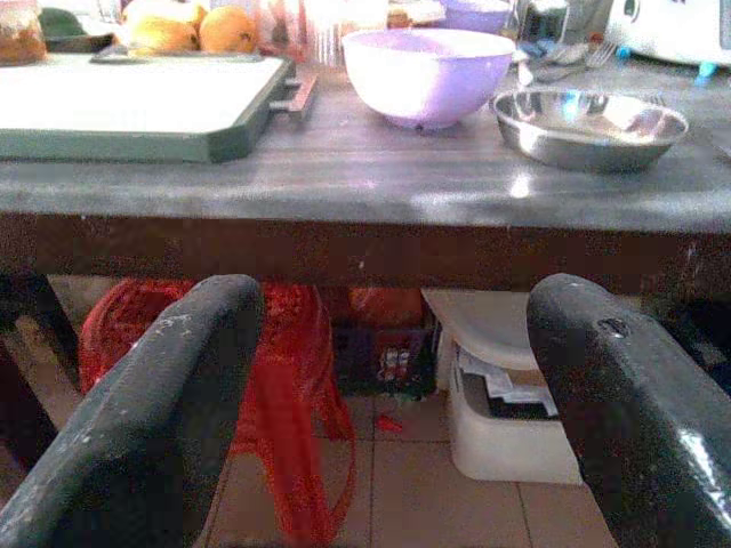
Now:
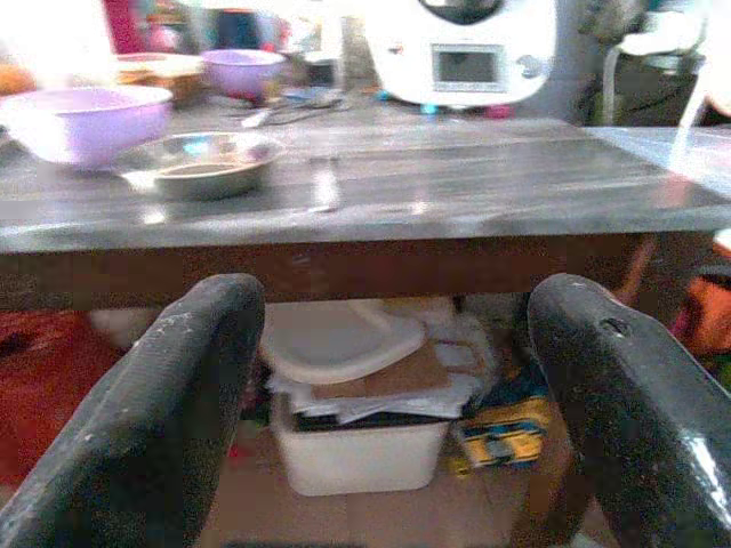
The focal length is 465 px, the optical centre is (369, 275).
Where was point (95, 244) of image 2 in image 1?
[518, 221]
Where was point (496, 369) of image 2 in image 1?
hidden
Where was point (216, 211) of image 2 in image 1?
[645, 189]
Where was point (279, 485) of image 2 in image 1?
[441, 464]
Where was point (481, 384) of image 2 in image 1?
hidden
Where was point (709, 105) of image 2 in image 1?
out of view
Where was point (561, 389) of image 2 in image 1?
on the gripper
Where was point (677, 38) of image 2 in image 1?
out of view
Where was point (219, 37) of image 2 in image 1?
out of view
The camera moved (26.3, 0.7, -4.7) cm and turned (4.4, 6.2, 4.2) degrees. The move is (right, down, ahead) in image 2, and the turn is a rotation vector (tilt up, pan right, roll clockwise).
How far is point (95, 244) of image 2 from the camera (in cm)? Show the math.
Same point in image 1: (518, 221)
Lens distortion: small
With the camera's turn undone = (518, 221) rotated by (-4.4, -6.2, -4.2) degrees = (461, 249)
Disparity in x = 461 - 95 = 366 px
Pixels from centre = 461 - 369 = 92 px
Depth = (focal length * move right - pixels from centre * move ahead) / disparity = (465 * 26.3 - 92 * (-4.7)) / 366 = (12229.5 - (-432.4)) / 366 = 12661.9 / 366 = 34.6 cm
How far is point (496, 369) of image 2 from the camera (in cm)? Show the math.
Same point in image 1: hidden, so can't triangulate
Depth ~ 102.1 cm
